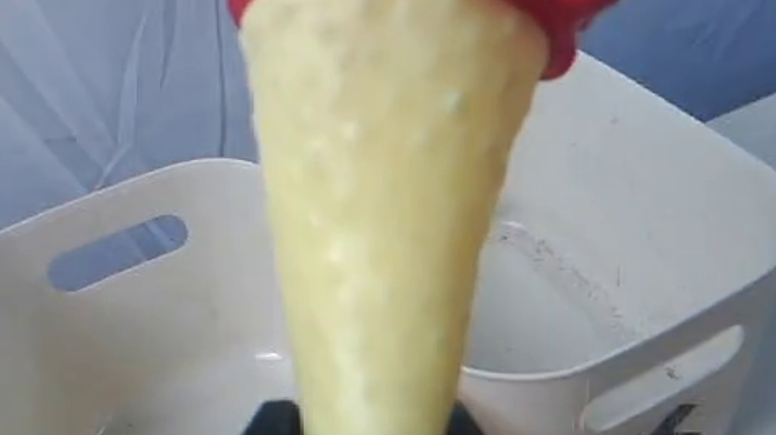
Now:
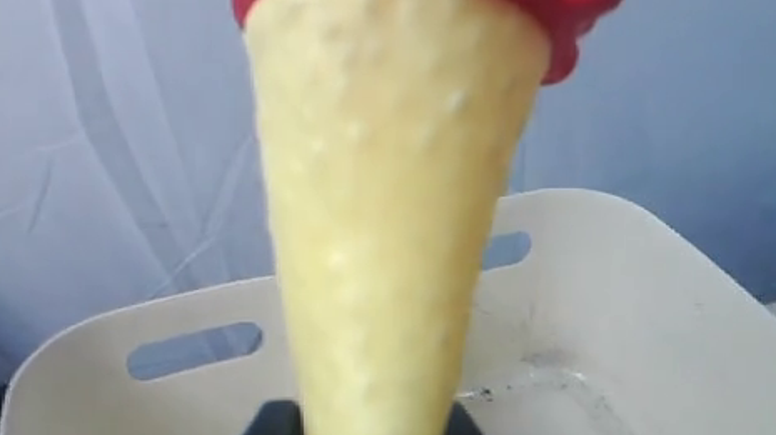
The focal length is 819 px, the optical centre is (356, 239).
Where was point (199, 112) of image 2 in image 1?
[82, 10]
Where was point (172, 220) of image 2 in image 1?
[80, 134]
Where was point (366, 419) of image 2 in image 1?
moved
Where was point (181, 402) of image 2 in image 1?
[113, 308]
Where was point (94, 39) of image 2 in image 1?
out of view
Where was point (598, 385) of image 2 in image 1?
[536, 229]
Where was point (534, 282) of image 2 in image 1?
hidden
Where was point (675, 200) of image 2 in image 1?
[594, 38]
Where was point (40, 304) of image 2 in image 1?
out of view
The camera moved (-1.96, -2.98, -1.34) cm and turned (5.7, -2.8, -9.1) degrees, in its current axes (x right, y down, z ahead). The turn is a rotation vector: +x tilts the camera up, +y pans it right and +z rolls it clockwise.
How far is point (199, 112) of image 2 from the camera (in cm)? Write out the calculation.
Match in image 1: (82, 10)
Lens distortion: small
Without the rotation = (82, 10) rotated by (-5.7, 2.8, 9.1) degrees = (163, 63)
Disparity in y = 63 - 112 = -49 px
Pixels from centre = 63 - 239 = -176 px
Depth = (focal length · move down - pixels from centre · move ahead) / disparity = (819 · (-2.98) - (-176) · (-1.34)) / (-49) = (-2440.62 - 235.84) / (-49) = -2676.46 / (-49) = 54.6 cm
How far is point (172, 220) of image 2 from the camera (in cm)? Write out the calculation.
Match in image 1: (80, 134)
Lens distortion: small
Without the rotation = (80, 134) rotated by (-5.7, 2.8, 9.1) degrees = (139, 179)
Disparity in y = 179 - 220 = -41 px
Pixels from centre = 179 - 239 = -60 px
Depth = (focal length · move down - pixels from centre · move ahead) / disparity = (819 · (-2.98) - (-60) · (-1.34)) / (-41) = (-2440.62 - 80.4) / (-41) = -2521.02 / (-41) = 61.5 cm
